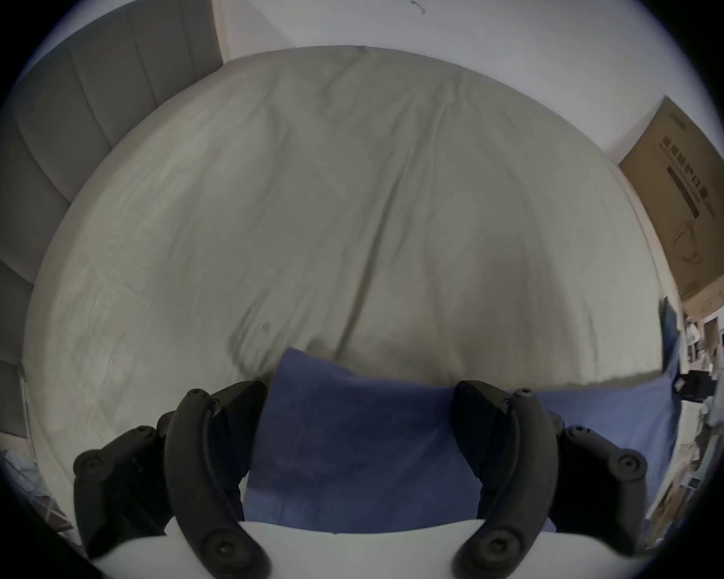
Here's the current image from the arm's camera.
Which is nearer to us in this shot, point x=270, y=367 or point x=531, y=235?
point x=270, y=367
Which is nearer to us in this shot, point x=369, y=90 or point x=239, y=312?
point x=239, y=312
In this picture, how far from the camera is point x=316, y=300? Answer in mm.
100
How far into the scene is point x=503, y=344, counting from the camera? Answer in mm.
101
